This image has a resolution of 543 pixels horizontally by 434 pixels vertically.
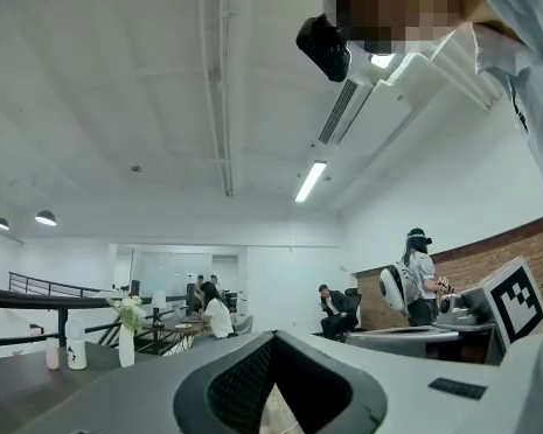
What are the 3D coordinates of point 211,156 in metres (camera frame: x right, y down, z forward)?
(-1.170, -1.205, 3.367)

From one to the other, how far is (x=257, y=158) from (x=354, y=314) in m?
3.452

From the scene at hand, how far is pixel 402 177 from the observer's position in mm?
2701

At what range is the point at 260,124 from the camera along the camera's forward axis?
2.608 meters

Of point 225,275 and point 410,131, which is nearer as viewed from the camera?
point 410,131

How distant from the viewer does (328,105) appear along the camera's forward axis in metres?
2.211

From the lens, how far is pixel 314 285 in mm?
3907

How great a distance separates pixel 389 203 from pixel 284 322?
3.375 m

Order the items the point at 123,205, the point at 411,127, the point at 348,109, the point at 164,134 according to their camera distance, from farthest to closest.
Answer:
the point at 123,205 → the point at 164,134 → the point at 411,127 → the point at 348,109

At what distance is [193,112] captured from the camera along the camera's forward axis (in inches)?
96.90

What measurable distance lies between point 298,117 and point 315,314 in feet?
13.198

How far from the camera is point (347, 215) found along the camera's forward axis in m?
4.340

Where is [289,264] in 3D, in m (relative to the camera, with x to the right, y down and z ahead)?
(0.412, 1.111, 3.998)

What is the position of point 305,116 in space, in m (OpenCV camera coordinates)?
(0.482, -1.496, 2.426)

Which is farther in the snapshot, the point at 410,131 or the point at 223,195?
the point at 223,195

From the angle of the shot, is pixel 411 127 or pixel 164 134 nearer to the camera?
pixel 411 127

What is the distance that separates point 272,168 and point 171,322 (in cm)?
313.9

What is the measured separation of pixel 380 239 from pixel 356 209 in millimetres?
1059

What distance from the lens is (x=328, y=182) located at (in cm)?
373.2

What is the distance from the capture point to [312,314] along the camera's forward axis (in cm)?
365.7

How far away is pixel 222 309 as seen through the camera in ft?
6.379

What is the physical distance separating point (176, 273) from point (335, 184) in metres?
5.293

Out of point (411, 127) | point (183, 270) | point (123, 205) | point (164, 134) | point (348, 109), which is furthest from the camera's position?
point (183, 270)
